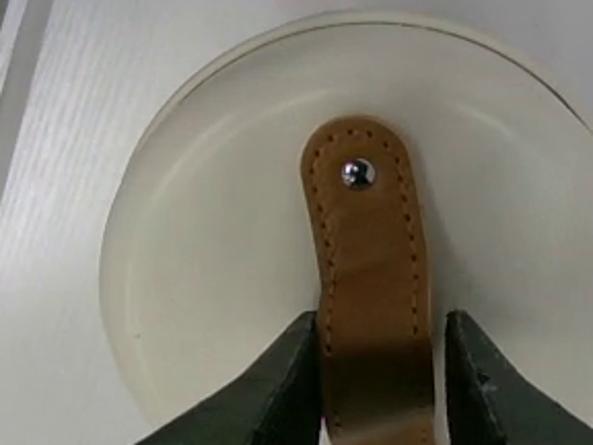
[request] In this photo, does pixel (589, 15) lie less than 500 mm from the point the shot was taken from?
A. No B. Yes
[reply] B
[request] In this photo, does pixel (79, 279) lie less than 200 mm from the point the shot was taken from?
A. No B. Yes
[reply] A
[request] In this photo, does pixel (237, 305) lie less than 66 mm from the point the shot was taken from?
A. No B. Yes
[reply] A
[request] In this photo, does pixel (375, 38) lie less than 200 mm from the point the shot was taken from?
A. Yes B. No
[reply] A
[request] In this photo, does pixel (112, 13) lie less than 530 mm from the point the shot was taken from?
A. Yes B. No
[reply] A
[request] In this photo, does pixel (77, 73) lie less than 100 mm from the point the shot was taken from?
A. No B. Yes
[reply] A
